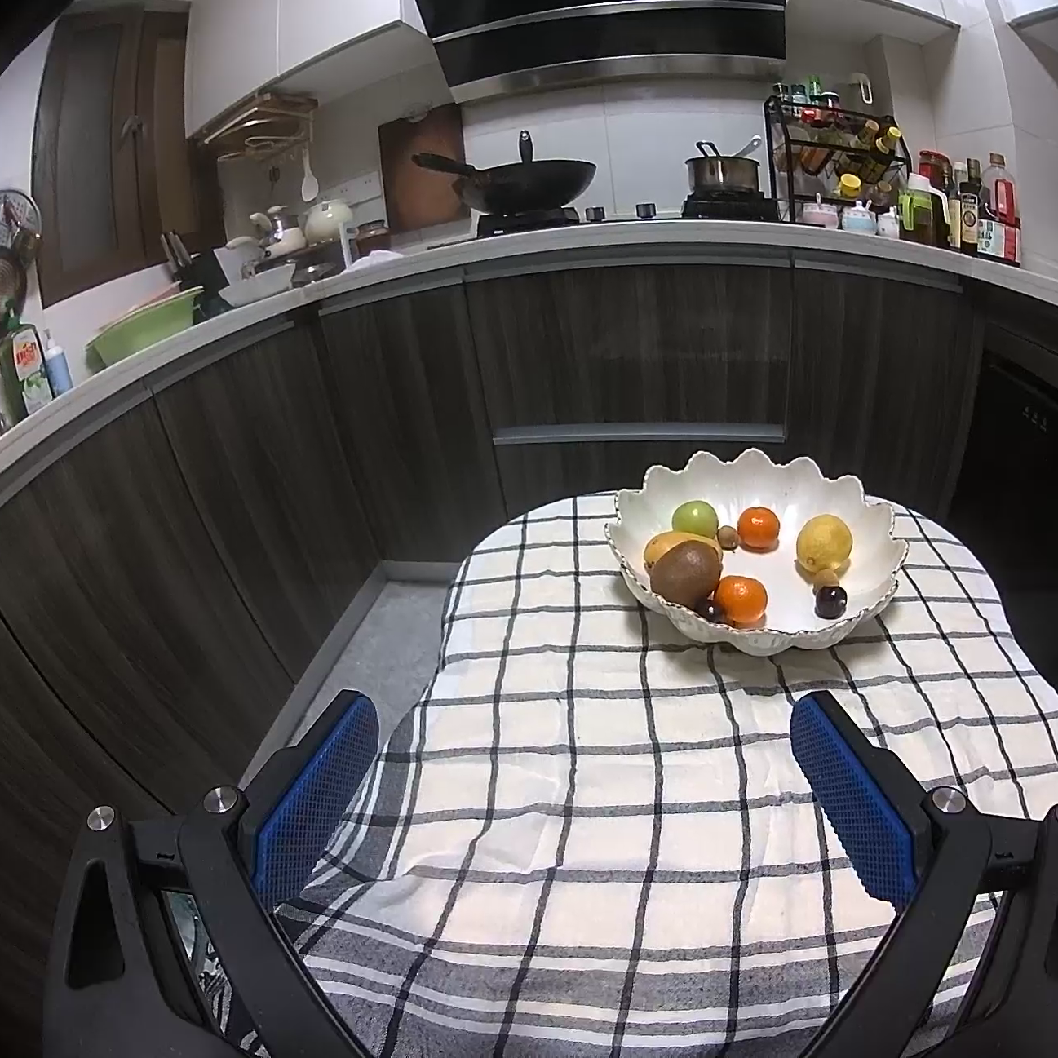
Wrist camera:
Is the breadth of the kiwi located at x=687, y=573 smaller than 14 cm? yes
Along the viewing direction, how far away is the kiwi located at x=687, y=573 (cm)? Looks like 40.5 cm.
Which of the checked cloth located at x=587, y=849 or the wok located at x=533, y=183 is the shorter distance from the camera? The checked cloth is in front.
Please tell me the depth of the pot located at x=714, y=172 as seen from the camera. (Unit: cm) I'd estimate 81.3 cm.
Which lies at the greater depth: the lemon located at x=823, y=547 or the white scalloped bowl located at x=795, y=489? The white scalloped bowl, I'd say.
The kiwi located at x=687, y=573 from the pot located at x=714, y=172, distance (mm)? Roughly 936 mm.
